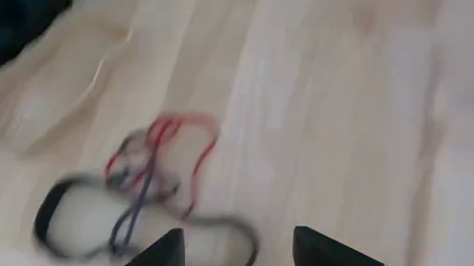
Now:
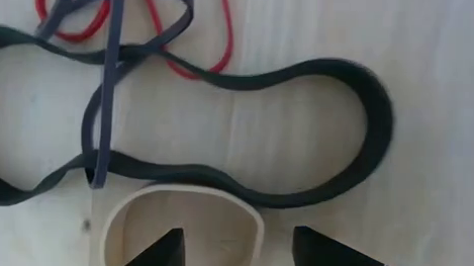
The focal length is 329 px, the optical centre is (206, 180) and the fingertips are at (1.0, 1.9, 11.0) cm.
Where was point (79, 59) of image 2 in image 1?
[121, 199]
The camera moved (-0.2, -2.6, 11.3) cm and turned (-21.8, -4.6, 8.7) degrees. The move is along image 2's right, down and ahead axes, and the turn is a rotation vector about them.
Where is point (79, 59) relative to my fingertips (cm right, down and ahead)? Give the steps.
Same point in image 1: (121, 199)
Lens distortion: small
Without the rotation = (121, 199) rotated by (21.8, 4.6, -8.7) degrees = (140, 83)
Shift in x = 140 − 79 = 61 px
Pixels from centre = 140 − 206 = -66 px
Depth = (focal length × move right − pixels from centre × move ahead) ÷ shift = (329 × (-0.2) − (-66) × 11.3) ÷ 61 = (-65.8 − (-745.8)) ÷ 61 = 680 ÷ 61 = 11.1 cm
Right of the camera = (x − centre x) × depth ÷ focal length = (79 − 206) × 11.1 ÷ 329 = -4.3 cm
Down from the camera = (y − centre y) × depth ÷ focal length = (59 − 180) × 11.1 ÷ 329 = -4.1 cm
From the fingertips = (right, down, depth) − fingertips = (-4.3, -4.1, 11.1) − (1.0, 1.9, 11.0) = (-5.3, -6.0, 0.1) cm
Between the fingers? no
